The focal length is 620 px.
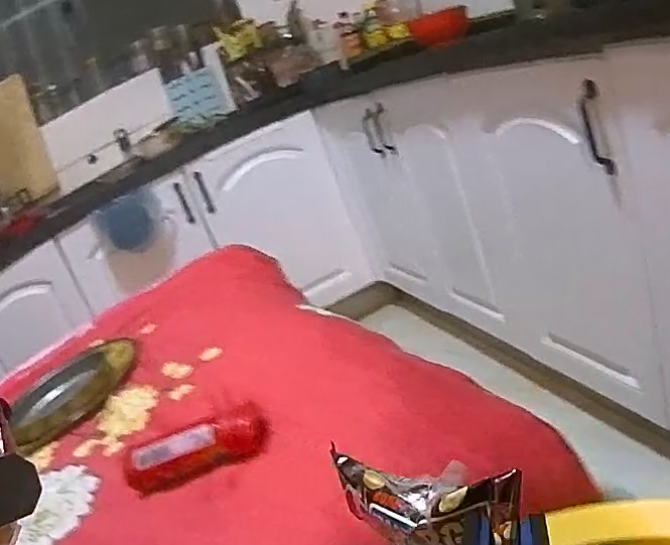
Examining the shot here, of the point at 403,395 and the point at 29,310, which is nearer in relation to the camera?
the point at 403,395

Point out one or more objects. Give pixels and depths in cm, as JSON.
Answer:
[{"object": "crumpled brown foil wrapper", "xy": [408, 501], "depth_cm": 13.3}]

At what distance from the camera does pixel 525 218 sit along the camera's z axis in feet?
3.284

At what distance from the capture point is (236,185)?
178.2 centimetres

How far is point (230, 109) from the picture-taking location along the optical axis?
7.377ft

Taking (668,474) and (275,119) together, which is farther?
(275,119)

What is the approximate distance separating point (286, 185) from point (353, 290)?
0.392 meters

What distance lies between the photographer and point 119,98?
2.167 metres

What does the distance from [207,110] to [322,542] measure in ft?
7.056

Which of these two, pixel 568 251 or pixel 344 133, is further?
pixel 344 133

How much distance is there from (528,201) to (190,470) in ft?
2.521

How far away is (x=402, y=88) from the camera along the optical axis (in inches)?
48.16

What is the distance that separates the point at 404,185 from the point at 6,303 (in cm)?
117.0

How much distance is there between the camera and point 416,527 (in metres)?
0.127

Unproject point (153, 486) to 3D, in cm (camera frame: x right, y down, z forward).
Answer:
(-11.9, 12.6, 36.2)

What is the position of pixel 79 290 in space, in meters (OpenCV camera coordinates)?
(-0.745, 0.024, 1.681)

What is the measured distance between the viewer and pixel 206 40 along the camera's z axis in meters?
2.220

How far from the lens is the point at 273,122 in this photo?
1.791 m
